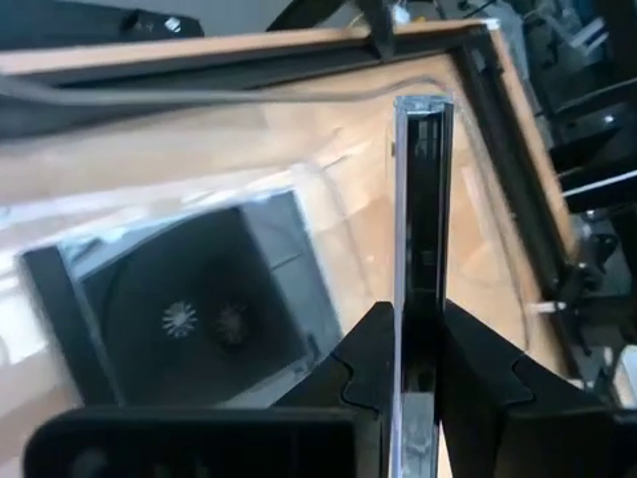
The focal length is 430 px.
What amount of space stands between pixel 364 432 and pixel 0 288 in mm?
191

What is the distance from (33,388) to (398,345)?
16.5cm

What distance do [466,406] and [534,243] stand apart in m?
0.51

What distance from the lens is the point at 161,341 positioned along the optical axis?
21.2 centimetres

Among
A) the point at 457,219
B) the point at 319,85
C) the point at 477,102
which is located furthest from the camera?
the point at 477,102

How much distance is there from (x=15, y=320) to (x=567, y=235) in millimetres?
631

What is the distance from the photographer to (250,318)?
0.807ft

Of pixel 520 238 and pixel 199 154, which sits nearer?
pixel 199 154

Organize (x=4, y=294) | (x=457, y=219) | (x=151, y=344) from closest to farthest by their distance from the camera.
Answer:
(x=4, y=294) → (x=151, y=344) → (x=457, y=219)

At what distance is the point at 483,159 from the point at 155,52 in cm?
38.1

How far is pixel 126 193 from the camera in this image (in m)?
0.22

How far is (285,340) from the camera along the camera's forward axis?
25.8 centimetres

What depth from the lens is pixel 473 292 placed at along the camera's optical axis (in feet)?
1.35

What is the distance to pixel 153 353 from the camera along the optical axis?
20.9 cm

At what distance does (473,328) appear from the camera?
0.08 metres

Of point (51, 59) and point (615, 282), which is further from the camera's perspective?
point (615, 282)

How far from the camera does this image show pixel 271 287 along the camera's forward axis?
26.0 centimetres

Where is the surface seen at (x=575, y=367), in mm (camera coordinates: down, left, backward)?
(157, -314, -497)

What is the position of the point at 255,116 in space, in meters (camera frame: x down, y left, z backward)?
(-0.079, 0.040, -0.283)

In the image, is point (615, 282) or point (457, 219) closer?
point (457, 219)

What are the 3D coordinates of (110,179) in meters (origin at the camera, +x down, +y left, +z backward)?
(-0.029, 0.100, -0.217)

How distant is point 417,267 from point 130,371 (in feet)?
0.54

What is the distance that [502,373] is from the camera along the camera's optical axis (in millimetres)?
64
